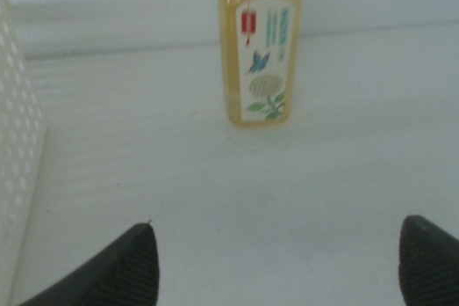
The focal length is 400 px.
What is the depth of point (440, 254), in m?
0.09
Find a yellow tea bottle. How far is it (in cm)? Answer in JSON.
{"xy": [259, 11], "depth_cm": 27.6}
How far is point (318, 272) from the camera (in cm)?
27.5
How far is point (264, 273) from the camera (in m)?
0.27
